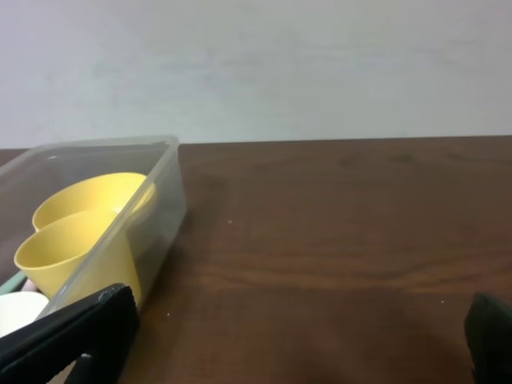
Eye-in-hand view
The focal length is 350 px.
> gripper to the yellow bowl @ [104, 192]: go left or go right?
That's left.
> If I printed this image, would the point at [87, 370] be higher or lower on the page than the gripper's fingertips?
In the image, the point at [87, 370] appears lower than the gripper's fingertips.
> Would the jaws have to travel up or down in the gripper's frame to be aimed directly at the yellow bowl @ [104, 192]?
Shift down.
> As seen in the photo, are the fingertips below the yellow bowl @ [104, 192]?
Yes.
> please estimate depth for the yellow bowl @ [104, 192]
Roughly 39 cm.
